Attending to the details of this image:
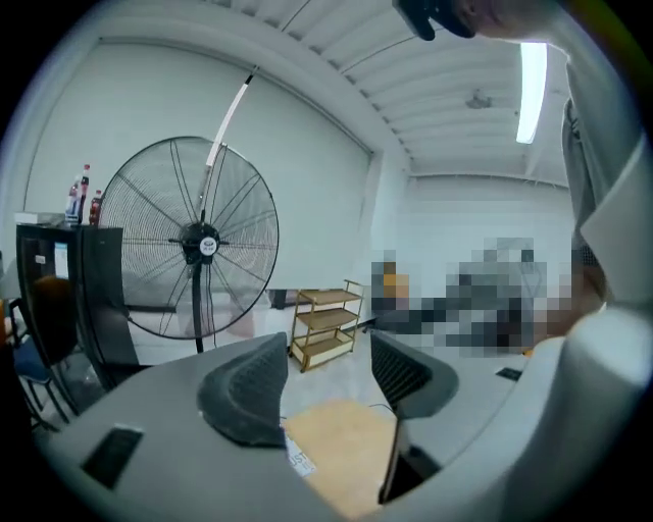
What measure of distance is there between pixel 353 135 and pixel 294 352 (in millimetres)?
2462

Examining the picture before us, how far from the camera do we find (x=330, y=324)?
1.26 metres

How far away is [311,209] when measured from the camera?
1446 millimetres

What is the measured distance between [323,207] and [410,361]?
62.44 inches

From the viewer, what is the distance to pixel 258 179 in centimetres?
57.7

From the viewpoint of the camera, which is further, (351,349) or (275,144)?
(351,349)

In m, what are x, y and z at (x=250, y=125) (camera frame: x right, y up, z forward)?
(-0.612, 1.068, 0.917)

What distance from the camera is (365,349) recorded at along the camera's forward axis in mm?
1601

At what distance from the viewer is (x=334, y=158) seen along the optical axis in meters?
1.49

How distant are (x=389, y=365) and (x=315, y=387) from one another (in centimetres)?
128.2

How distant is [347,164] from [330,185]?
39.1 centimetres

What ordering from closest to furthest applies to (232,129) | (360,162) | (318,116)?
(232,129)
(318,116)
(360,162)

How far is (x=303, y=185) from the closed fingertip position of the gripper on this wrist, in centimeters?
145.9

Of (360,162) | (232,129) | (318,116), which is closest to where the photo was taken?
(232,129)

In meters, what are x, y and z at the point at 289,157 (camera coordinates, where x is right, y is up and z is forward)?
(-0.336, 0.904, 1.192)

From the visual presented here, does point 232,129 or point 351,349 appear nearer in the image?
point 232,129

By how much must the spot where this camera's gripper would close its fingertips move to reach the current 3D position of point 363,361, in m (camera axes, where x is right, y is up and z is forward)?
(0.360, -0.981, 1.261)

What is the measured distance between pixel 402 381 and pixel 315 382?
132.7 centimetres

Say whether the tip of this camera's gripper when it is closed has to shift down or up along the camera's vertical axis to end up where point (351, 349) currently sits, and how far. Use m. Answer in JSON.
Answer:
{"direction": "down", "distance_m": 0.936}

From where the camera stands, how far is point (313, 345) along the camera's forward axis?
1.45 meters

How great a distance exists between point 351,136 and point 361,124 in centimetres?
18.3

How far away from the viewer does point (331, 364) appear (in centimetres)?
127.2

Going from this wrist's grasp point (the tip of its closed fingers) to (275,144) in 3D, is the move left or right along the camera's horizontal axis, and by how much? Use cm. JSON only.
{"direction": "left", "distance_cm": 44.4}

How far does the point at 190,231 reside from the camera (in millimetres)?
454

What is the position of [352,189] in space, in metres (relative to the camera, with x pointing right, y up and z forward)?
(0.301, 0.848, 1.737)

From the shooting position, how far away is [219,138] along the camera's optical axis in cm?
81.4
